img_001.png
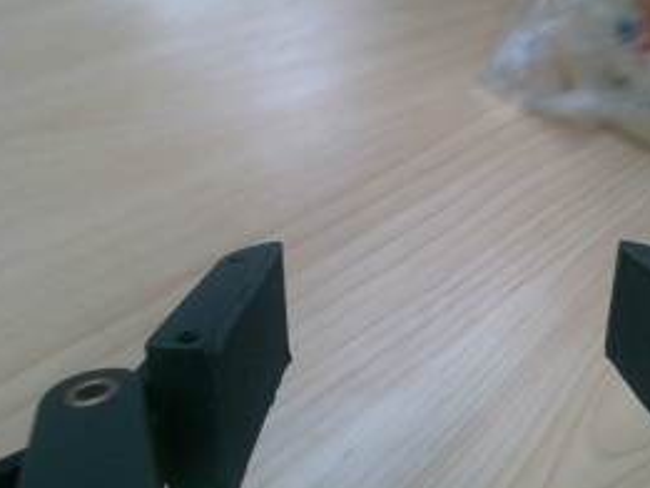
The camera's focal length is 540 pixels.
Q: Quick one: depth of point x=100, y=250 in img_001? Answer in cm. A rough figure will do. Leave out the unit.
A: 20
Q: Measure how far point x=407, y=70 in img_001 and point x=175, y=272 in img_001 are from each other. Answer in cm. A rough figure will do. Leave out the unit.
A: 16
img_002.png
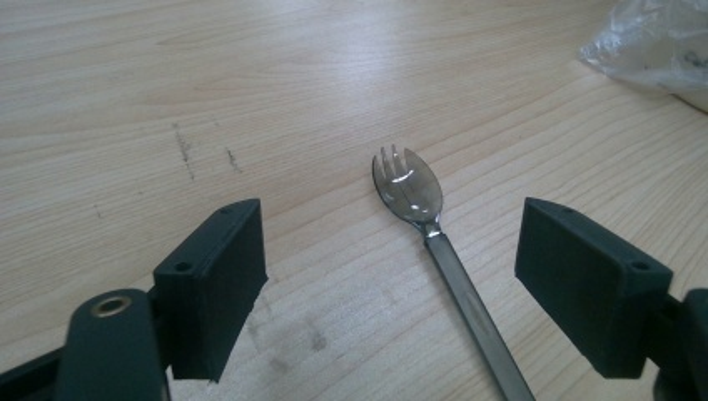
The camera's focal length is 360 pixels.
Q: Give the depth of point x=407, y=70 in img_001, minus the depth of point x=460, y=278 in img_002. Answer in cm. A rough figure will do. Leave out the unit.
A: 13
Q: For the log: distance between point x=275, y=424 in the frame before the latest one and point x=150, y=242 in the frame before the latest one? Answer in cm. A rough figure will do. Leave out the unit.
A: 8
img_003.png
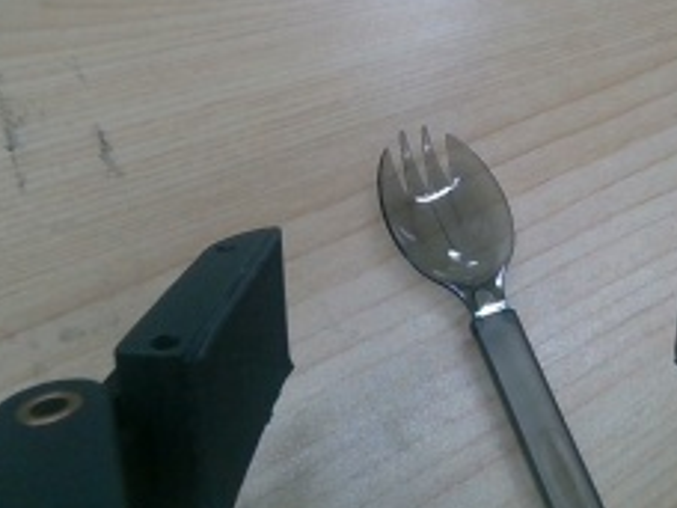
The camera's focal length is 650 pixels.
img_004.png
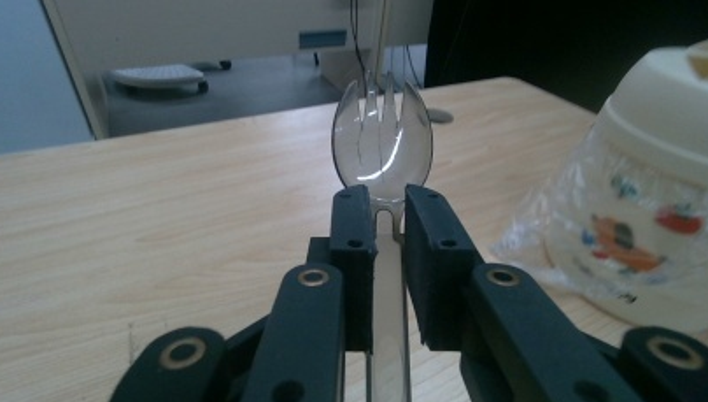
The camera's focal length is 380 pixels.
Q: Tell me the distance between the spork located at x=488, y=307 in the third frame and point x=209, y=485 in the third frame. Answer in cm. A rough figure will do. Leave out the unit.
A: 9
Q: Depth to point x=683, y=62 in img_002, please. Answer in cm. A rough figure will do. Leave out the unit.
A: 23
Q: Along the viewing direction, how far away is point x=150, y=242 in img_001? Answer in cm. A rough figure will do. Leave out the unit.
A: 21
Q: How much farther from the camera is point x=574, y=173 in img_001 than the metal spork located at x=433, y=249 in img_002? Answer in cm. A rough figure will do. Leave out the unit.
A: 8
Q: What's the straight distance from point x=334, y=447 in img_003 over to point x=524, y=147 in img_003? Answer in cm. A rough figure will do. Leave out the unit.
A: 10
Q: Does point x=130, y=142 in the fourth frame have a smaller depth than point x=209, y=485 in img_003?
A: no
